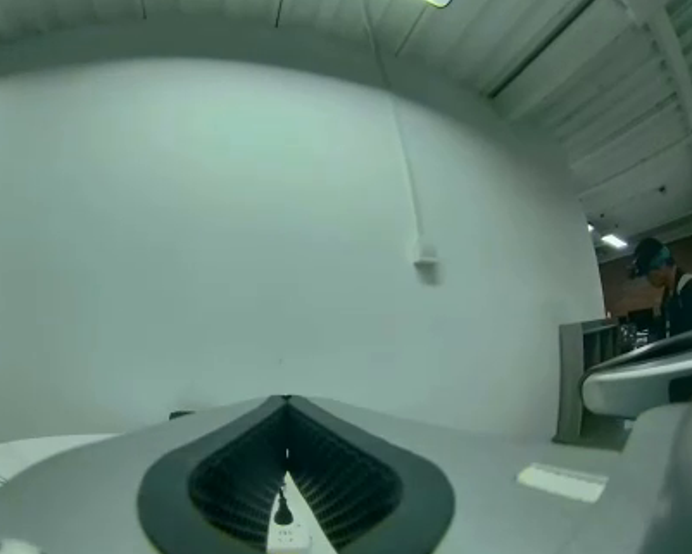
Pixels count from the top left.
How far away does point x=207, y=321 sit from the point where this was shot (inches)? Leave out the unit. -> 24.9
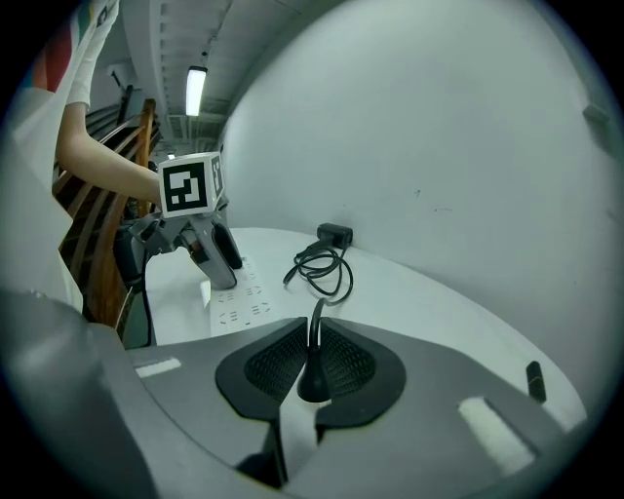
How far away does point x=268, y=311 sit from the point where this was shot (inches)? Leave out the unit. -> 7.0
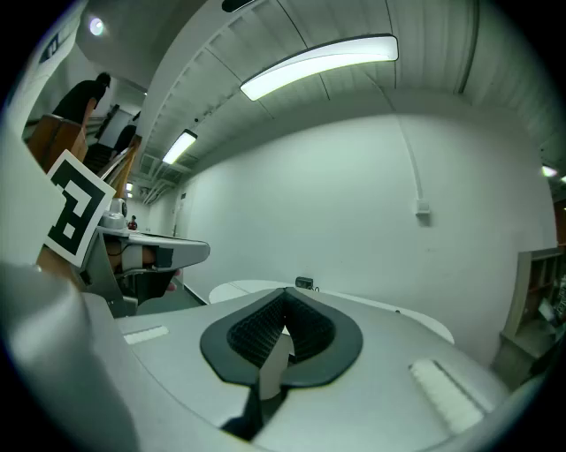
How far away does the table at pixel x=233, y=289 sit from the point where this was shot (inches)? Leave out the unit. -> 28.8
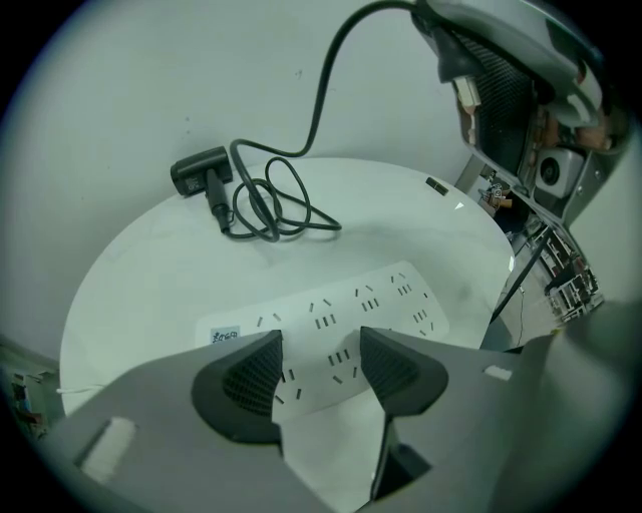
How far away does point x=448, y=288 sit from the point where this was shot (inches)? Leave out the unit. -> 6.7
